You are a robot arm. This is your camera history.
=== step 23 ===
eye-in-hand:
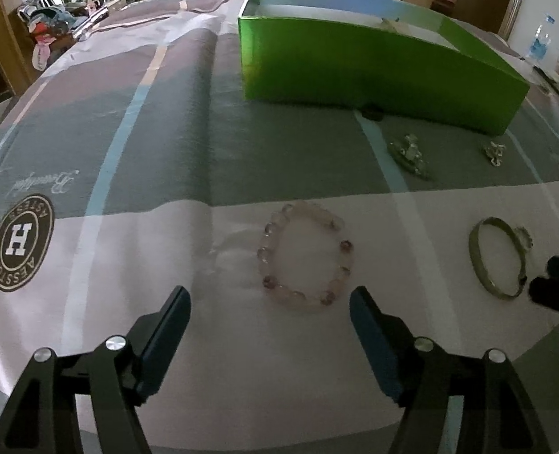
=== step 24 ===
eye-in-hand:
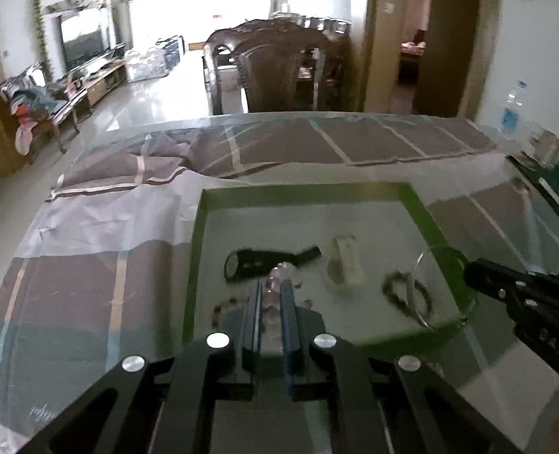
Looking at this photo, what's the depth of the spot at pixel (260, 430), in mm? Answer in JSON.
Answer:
{"value_mm": 200}
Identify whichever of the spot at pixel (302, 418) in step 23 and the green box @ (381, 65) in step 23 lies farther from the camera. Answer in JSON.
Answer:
{"value": "green box @ (381, 65) in step 23"}
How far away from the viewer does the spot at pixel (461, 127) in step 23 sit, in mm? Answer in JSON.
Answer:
{"value_mm": 215}
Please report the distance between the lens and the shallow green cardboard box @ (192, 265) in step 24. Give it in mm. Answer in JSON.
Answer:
{"value_mm": 254}
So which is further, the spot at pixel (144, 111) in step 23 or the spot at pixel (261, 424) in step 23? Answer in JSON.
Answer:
{"value": "spot at pixel (144, 111) in step 23"}
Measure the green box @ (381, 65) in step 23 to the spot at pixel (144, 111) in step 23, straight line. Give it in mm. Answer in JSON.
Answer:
{"value_mm": 199}
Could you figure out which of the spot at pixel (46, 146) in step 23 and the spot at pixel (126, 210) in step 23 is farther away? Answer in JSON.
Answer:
{"value": "spot at pixel (46, 146) in step 23"}
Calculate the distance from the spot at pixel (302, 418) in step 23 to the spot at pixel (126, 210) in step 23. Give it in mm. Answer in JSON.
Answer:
{"value_mm": 153}
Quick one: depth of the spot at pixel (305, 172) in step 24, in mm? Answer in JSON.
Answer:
{"value_mm": 472}
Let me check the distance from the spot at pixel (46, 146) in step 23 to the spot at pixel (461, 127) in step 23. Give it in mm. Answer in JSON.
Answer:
{"value_mm": 409}
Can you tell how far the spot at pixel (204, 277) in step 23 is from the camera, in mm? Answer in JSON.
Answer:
{"value_mm": 135}
